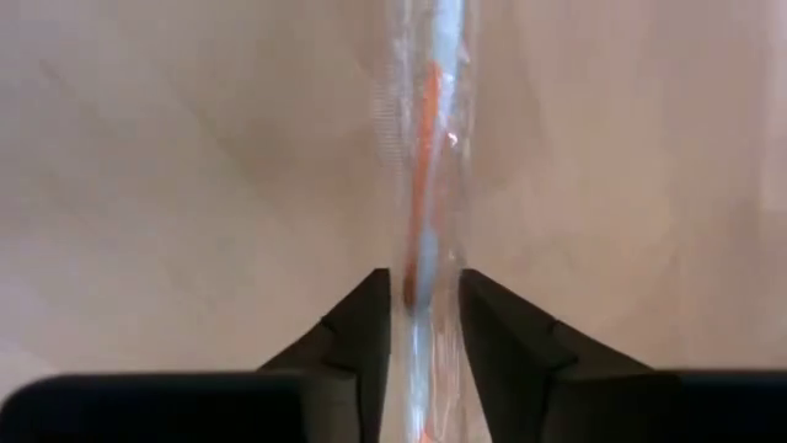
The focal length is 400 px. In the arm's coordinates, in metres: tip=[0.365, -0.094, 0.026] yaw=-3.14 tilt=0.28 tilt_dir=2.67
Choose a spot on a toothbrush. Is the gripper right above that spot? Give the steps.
Toothbrush: at (422, 265)
Spot straight below the gripper: (396, 225)
Offset right in the picture ~ 0.009 m
Offset up in the picture ~ -0.016 m
Picture right, in the arm's axes = (cos(yaw), sin(yaw)) = (cos(-3.14), sin(-3.14)) = (-1.000, -0.002)
Picture up, in the arm's axes = (-sin(yaw), cos(yaw)) = (0.002, -1.000)
Move = offset right * picture right + offset up * picture up = 0.009 * (-1.000, -0.002) + (-0.016) * (0.002, -1.000) = (-0.009, 0.016) m
New position = tip + move = (0.365, -0.094) + (-0.009, 0.016) = (0.356, -0.078) m
Distance to move = sqrt((-0.009)**2 + 0.016**2) = 0.018 m
Lined up (within 0.02 m)? 0.018 < 0.02, so yes
